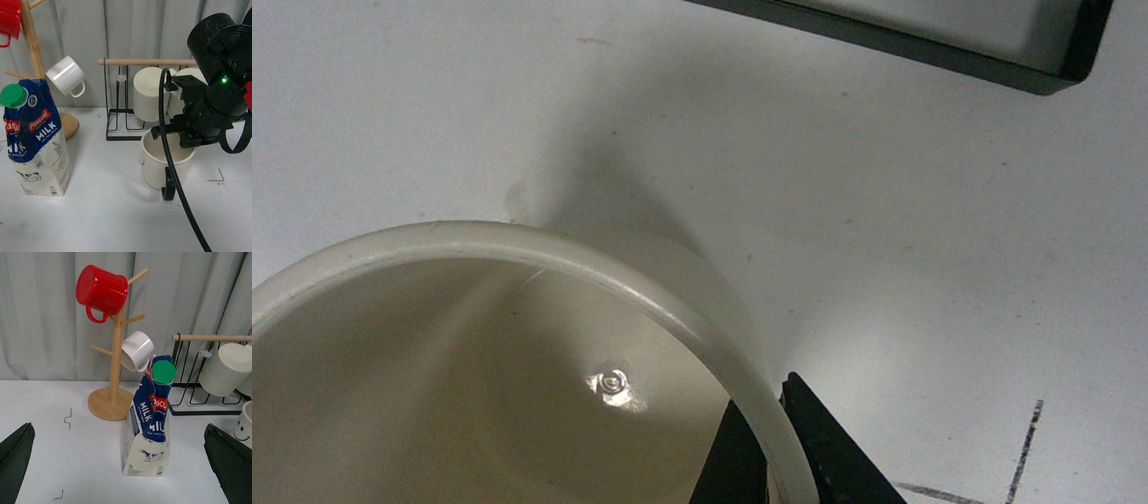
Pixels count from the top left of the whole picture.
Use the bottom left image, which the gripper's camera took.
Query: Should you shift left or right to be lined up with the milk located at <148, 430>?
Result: right
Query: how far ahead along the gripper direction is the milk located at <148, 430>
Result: 13.5 cm
